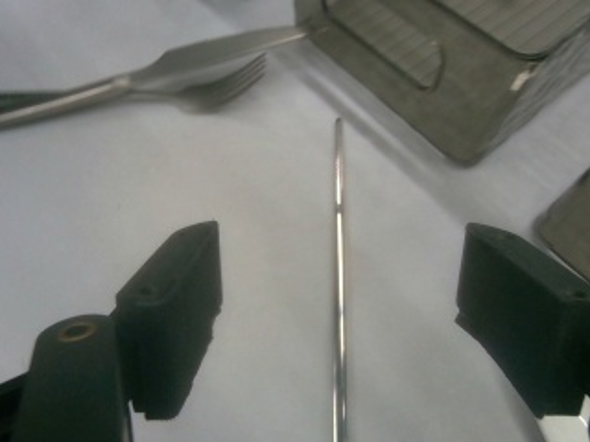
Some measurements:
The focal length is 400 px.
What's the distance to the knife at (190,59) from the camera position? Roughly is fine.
approximately 234 millimeters
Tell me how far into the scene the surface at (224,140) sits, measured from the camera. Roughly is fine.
approximately 230 millimeters
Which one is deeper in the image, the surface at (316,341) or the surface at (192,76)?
the surface at (192,76)
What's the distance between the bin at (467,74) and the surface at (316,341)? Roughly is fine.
approximately 133 millimeters
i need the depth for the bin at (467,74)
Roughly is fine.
approximately 168 millimeters
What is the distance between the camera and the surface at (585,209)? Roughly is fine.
approximately 159 millimeters
